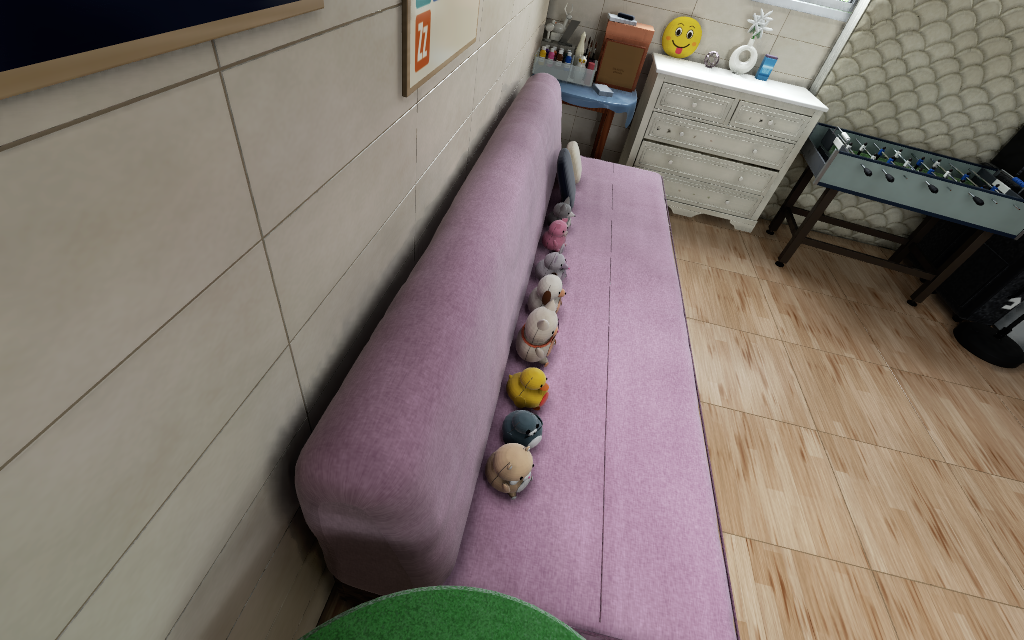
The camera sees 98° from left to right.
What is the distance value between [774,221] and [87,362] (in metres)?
3.932

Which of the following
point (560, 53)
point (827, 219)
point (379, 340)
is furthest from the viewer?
point (827, 219)

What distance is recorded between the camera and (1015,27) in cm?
265.3

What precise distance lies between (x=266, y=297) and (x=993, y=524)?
2.809 meters

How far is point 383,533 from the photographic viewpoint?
30.42 inches

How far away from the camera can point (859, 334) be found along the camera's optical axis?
8.879 feet

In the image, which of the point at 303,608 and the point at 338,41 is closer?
the point at 338,41

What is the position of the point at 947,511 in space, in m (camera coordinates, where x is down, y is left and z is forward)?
(0.805, -1.830, 1.878)

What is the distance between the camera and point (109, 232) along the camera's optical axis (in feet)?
1.224

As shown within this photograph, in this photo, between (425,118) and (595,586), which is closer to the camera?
(595,586)

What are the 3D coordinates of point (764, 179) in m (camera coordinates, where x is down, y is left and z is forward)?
(-0.994, -1.786, 3.160)

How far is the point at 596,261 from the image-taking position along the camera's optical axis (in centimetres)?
200.0

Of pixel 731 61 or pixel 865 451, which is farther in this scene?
pixel 731 61

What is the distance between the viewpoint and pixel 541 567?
1.039 meters

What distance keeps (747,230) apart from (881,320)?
1060mm

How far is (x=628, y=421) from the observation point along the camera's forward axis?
1.383m

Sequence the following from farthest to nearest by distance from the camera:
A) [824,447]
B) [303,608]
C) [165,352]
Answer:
[824,447], [303,608], [165,352]

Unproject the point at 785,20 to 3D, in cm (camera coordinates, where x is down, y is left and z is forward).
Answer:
(-199.5, -182.2, 297.7)

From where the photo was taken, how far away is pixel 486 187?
140.4 centimetres

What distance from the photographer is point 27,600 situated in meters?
0.381

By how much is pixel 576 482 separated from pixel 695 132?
2743 millimetres

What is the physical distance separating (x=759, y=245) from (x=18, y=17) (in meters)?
3.749

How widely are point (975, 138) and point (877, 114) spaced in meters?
0.687
